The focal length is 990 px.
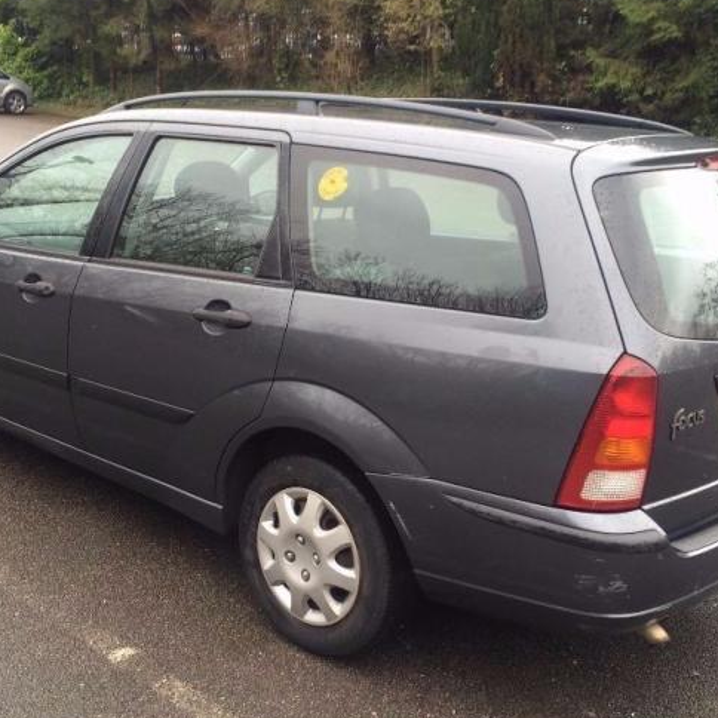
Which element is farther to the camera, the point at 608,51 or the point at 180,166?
the point at 608,51

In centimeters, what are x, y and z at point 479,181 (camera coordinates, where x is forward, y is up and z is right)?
(275, 49, 33)

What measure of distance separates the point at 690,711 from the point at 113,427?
208 centimetres

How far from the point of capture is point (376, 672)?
300cm

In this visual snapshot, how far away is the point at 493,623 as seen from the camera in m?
3.32

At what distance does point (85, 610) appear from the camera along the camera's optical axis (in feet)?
10.7

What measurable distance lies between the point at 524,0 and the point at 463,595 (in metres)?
15.0

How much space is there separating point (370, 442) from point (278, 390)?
1.18ft

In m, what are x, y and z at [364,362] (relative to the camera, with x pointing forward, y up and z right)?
(2.77, -0.01, 0.01)

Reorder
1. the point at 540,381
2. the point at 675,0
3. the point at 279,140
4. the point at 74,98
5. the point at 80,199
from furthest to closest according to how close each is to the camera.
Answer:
the point at 74,98 → the point at 675,0 → the point at 80,199 → the point at 279,140 → the point at 540,381

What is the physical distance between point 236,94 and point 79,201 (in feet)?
2.39

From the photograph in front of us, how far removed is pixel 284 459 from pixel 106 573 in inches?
36.7

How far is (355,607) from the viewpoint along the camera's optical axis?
2.91 m

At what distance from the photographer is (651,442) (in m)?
2.48

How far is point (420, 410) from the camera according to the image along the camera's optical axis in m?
2.67

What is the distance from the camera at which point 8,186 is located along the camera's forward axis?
4.07 meters

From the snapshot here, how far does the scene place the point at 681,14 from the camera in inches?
583

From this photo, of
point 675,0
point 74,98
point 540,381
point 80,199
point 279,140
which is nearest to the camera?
point 540,381

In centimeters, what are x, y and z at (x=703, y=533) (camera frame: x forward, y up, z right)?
(268, -46, 92)

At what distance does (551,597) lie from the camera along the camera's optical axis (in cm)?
257

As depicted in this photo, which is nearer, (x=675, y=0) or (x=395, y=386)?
(x=395, y=386)

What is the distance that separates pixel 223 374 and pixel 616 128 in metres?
1.52

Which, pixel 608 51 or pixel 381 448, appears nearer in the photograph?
pixel 381 448
